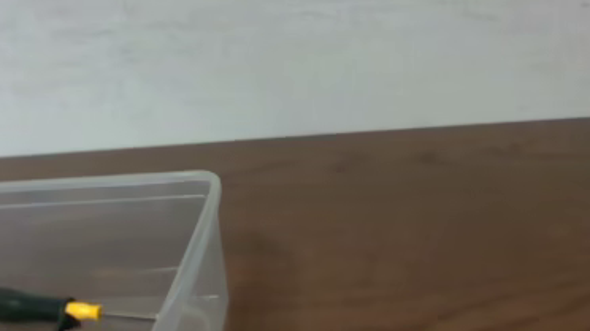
farther of the spot at pixel (x=181, y=277) and the spot at pixel (x=308, y=189) ... the spot at pixel (x=308, y=189)
farther of the spot at pixel (x=178, y=206) and the spot at pixel (x=189, y=54) ... the spot at pixel (x=189, y=54)
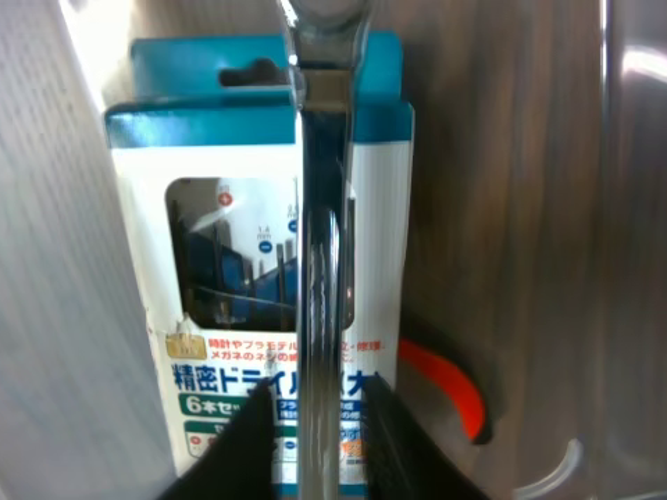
farther of the spot at pixel (x=164, y=434) and the spot at pixel (x=570, y=272) ... the spot at pixel (x=164, y=434)
farther of the spot at pixel (x=575, y=149) and the spot at pixel (x=54, y=336) ... the spot at pixel (x=54, y=336)
